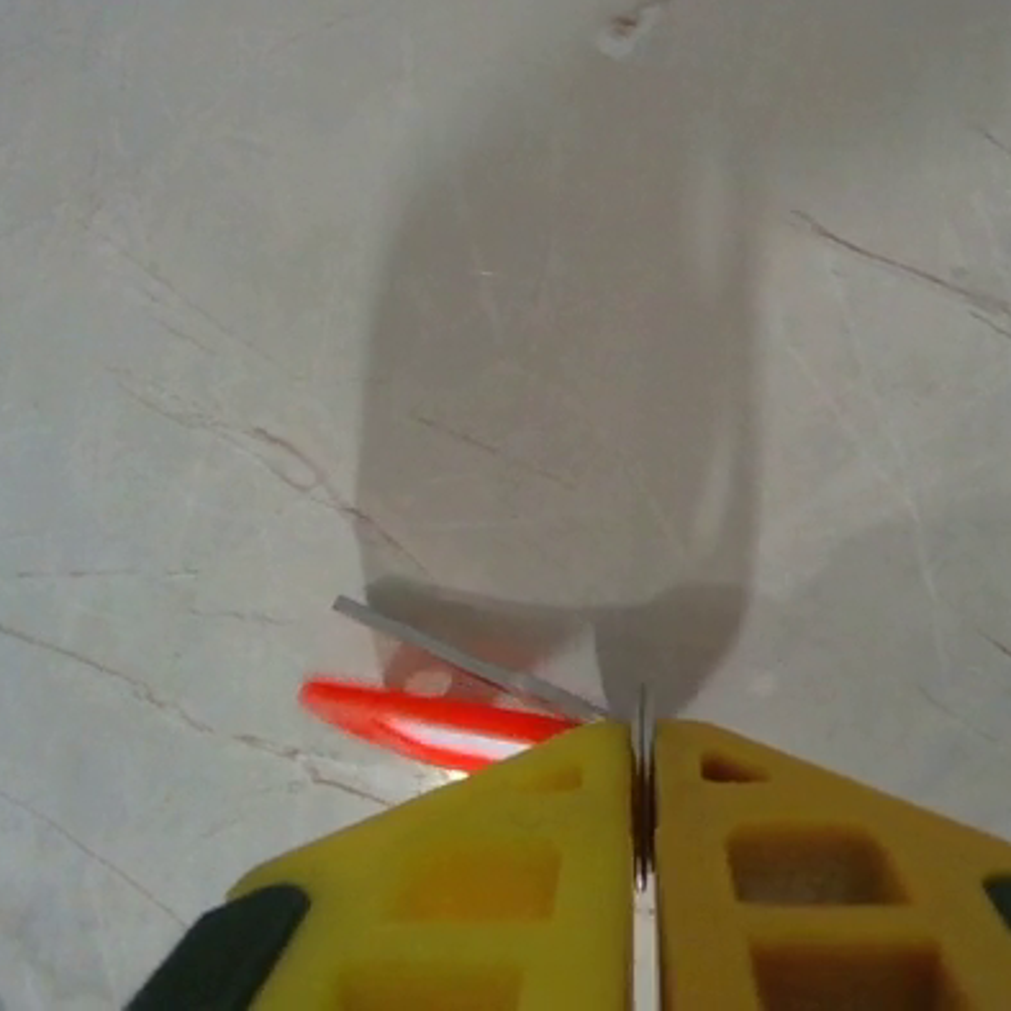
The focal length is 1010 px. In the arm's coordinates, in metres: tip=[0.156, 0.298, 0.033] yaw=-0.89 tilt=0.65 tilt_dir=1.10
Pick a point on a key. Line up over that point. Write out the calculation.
Key: pixel (470, 660)
Where the gripper would land: (701, 729)
Gap right in the picture ≈ -0.030 m
Gap up in the picture ≈ 0.006 m
Picture right, in the arm's axes = (cos(yaw), sin(yaw)) = (cos(-0.89), sin(-0.89)) = (0.629, -0.777)
Picture up, in the arm's axes = (-sin(yaw), cos(yaw)) = (0.777, 0.629)
Move = gap right × picture right + gap up × picture up = -0.030 × (0.629, -0.777) + 0.006 × (0.777, 0.629) = (-0.014, 0.027) m
Goal = tip + move = (0.156, 0.298) + (-0.014, 0.027) = (0.142, 0.325) m
Length of the move = √((-0.014)² + 0.027²) = 0.030 m
Lined up already (within 0.02 m)? 0.030 ≥ 0.02, so no
